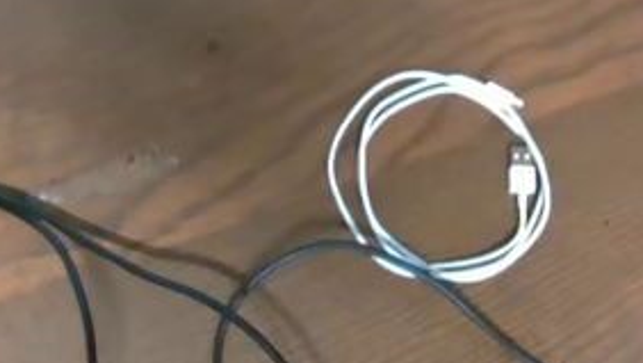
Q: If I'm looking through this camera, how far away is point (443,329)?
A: The camera is 39.2 centimetres from point (443,329).
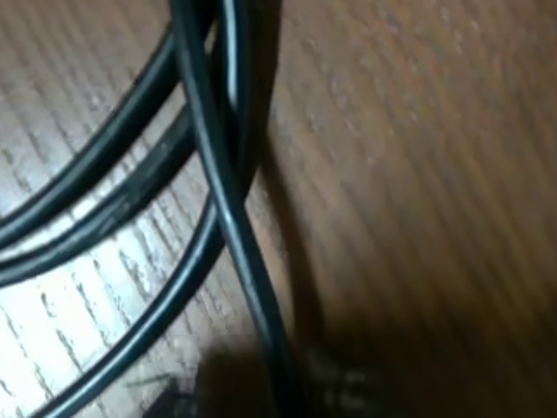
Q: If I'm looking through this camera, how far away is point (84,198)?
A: The camera is 9.6 centimetres from point (84,198).
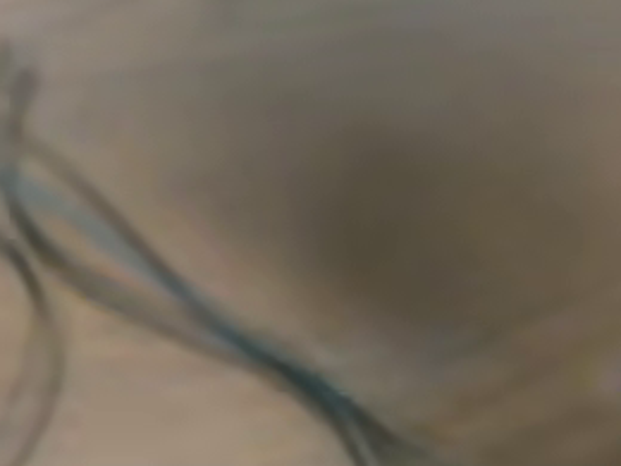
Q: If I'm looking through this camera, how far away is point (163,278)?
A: The camera is 35.0 centimetres from point (163,278).
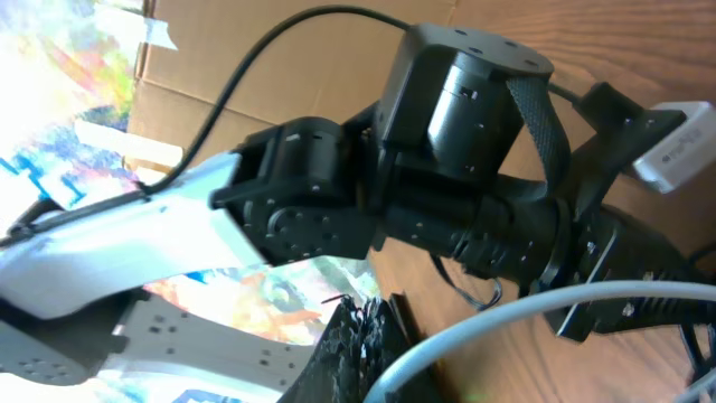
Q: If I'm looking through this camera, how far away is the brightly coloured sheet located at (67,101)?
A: The camera is 79.8 centimetres from the brightly coloured sheet located at (67,101).
